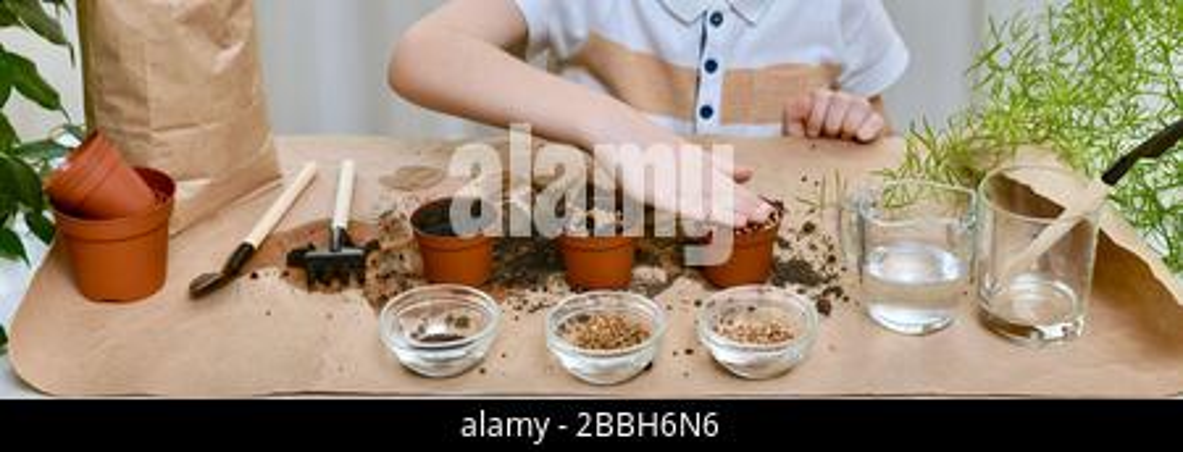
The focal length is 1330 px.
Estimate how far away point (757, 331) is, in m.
1.016
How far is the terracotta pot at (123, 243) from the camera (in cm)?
107.1
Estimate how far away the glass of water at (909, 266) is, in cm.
106.5
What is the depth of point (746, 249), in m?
1.084
